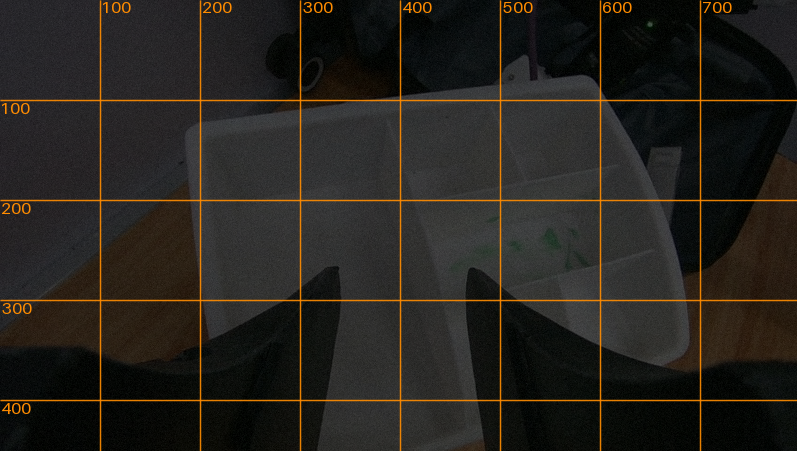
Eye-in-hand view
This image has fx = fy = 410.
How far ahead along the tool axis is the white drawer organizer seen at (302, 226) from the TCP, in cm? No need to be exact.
7 centimeters
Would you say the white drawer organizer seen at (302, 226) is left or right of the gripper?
left
